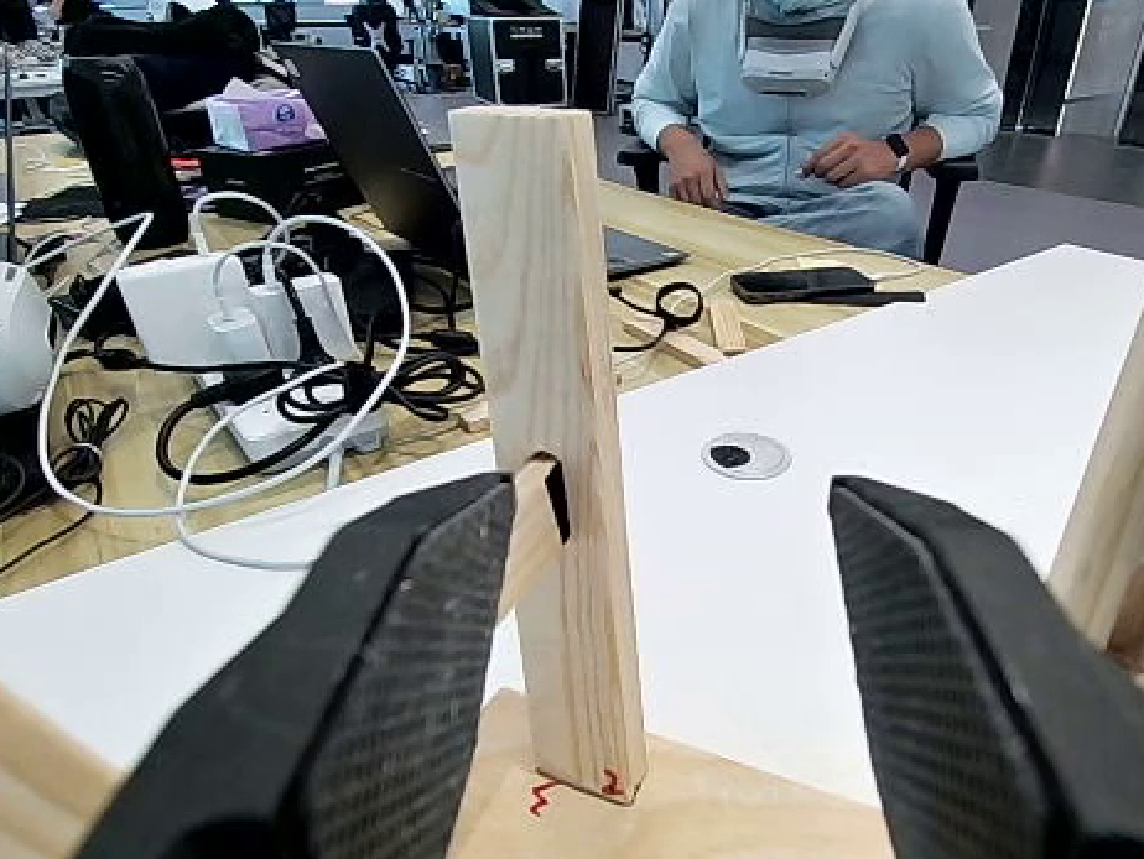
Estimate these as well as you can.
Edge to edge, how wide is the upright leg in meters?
0.030 metres, roughly.
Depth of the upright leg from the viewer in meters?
It's about 0.173 metres away.
